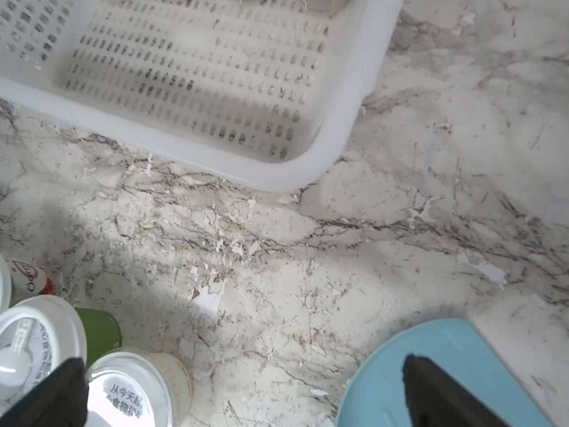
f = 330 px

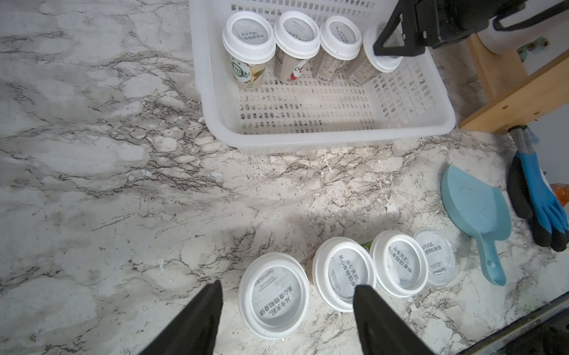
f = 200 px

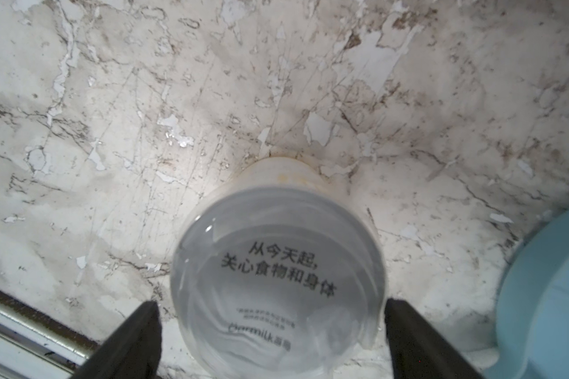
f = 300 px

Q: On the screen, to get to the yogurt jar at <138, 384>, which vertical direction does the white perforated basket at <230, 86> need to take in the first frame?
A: down
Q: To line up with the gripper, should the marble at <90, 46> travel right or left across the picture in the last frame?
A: right
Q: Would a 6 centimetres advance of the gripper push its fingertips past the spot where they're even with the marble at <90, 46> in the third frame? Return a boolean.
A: false
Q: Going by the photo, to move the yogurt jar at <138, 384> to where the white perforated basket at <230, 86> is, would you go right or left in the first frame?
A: right
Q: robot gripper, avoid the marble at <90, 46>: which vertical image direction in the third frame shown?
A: down
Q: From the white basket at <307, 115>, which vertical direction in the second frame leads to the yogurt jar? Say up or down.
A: up
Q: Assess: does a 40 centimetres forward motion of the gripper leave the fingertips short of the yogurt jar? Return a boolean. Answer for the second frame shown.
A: false
